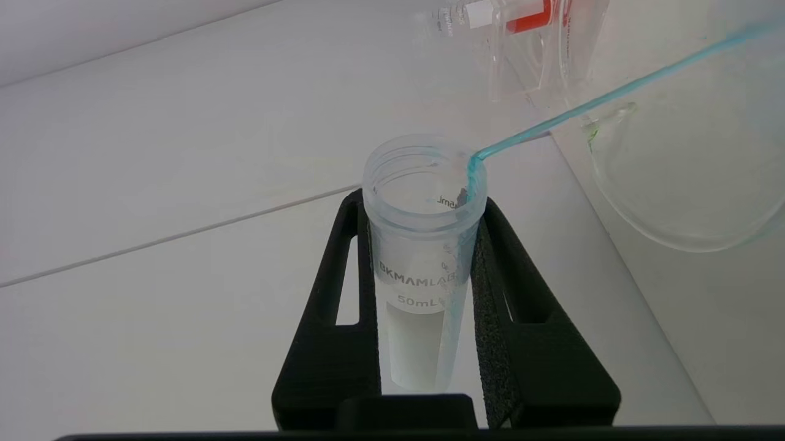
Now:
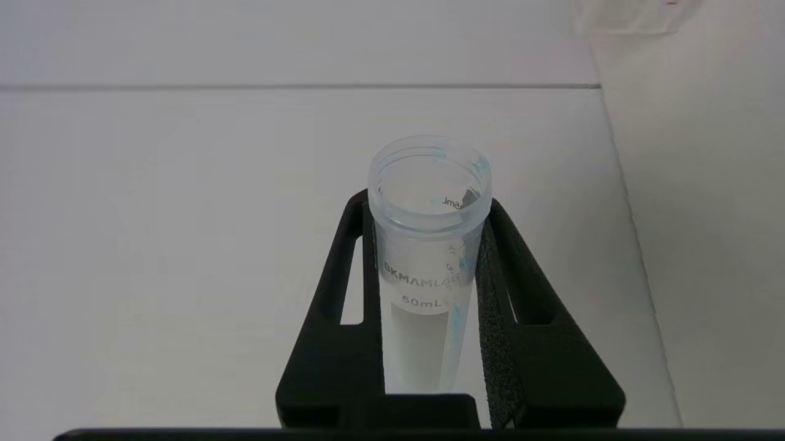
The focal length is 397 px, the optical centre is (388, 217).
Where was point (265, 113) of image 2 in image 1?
[256, 236]
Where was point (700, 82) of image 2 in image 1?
[615, 111]
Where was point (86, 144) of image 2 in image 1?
[114, 301]
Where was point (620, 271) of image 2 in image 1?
[616, 302]
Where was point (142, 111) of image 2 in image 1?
[156, 260]
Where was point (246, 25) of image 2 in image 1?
[230, 166]
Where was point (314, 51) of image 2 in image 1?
[289, 172]
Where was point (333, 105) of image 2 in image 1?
[312, 213]
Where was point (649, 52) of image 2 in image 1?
[572, 95]
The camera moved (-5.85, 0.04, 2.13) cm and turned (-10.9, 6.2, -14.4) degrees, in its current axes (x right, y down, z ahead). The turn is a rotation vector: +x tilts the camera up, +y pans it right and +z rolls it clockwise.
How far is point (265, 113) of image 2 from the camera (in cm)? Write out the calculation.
Same point in image 1: (256, 236)
Lens distortion: small
Corrected for the turn = (256, 236) rotated by (10.9, -6.2, 14.4) degrees = (213, 119)
Parallax in x = 213 - 265 = -52 px
Pixels from centre = 213 - 388 = -175 px
Depth = (focal length * move right - pixels from centre * move ahead) / parallax = (397 * (-5.85) - (-175) * 2.13) / (-52) = (-2322.45 - (-372.75)) / (-52) = -1949.7 / (-52) = 37.5 cm
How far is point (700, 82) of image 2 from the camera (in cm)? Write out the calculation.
Same point in image 1: (615, 111)
Lens distortion: small
Corrected for the turn = (615, 111) rotated by (10.9, -6.2, 14.4) degrees = (600, 91)
Parallax in x = 600 - 700 = -100 px
Pixels from centre = 600 - 388 = 212 px
Depth = (focal length * move right - pixels from centre * move ahead) / parallax = (397 * (-5.85) - 212 * 2.13) / (-100) = (-2322.45 - 451.56) / (-100) = -2774.01 / (-100) = 27.7 cm
